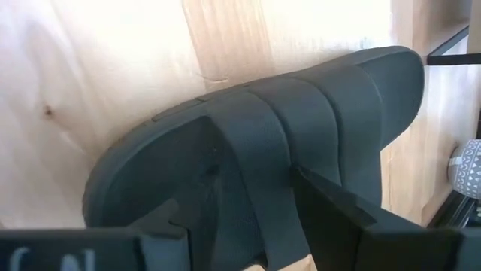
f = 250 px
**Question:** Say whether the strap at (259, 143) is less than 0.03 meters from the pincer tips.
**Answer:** yes

